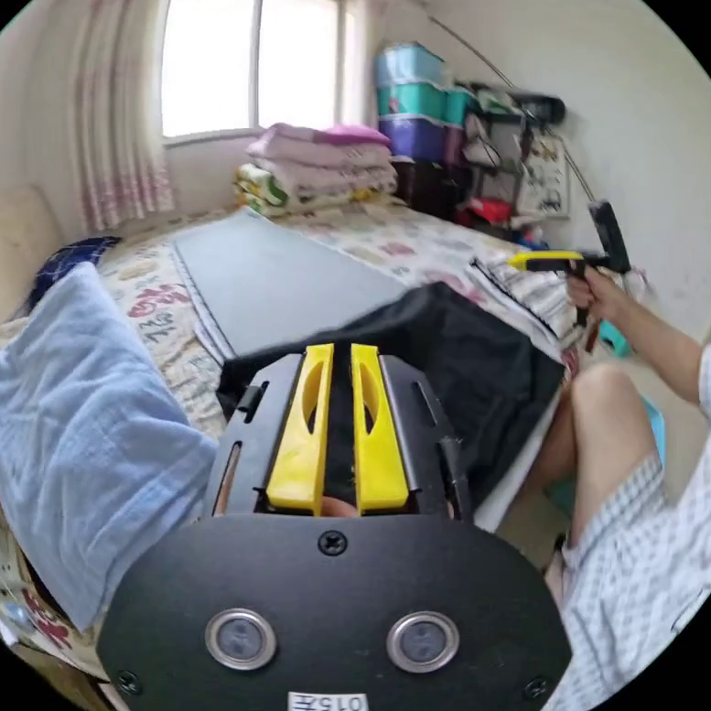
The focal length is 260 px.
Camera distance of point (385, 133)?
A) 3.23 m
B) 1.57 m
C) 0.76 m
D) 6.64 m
B
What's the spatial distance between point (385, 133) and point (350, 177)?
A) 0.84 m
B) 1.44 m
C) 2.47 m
A
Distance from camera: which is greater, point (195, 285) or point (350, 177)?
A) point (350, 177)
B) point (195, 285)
A
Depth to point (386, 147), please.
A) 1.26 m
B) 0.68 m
A
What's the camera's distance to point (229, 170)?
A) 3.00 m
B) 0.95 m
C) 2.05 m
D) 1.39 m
D
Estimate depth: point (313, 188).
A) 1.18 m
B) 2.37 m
A
